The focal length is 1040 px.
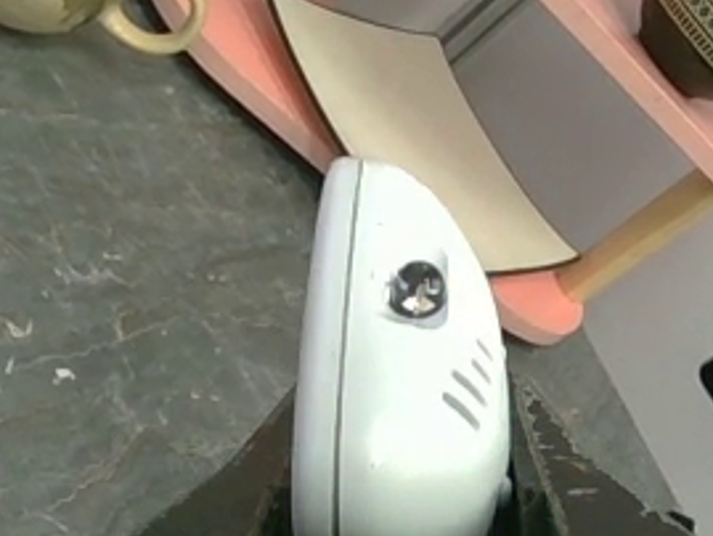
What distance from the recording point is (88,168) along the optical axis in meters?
0.500

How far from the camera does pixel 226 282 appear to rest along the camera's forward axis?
0.524 m

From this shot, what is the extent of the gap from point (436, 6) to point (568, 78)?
143 millimetres

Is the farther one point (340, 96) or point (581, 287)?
point (581, 287)

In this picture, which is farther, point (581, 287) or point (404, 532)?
point (581, 287)

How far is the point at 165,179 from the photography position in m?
0.540

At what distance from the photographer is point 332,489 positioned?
9.2 cm

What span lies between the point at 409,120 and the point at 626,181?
247 millimetres

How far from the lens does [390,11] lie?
0.922 metres

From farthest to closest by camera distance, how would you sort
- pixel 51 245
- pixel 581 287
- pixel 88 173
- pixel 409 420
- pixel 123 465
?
pixel 581 287 > pixel 88 173 > pixel 51 245 > pixel 123 465 > pixel 409 420

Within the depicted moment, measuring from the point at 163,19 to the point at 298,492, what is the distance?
1.793 ft

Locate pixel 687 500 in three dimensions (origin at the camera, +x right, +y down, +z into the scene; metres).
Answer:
(0.255, 0.178, 0.781)

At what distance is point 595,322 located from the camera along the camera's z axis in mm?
846

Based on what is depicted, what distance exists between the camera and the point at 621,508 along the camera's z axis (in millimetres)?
97

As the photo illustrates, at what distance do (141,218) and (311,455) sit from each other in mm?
427

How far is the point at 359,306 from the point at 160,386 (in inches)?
14.35

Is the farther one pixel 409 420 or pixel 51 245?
pixel 51 245

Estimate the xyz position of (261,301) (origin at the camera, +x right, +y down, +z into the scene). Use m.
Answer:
(-0.048, 0.017, 0.537)

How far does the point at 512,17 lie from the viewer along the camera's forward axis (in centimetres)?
93.0

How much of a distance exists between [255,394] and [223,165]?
153mm

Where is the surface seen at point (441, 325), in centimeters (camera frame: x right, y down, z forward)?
(0.8, 0.5, 9.6)

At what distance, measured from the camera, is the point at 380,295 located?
0.317ft

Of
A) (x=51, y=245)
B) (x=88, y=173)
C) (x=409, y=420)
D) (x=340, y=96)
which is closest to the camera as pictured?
(x=409, y=420)
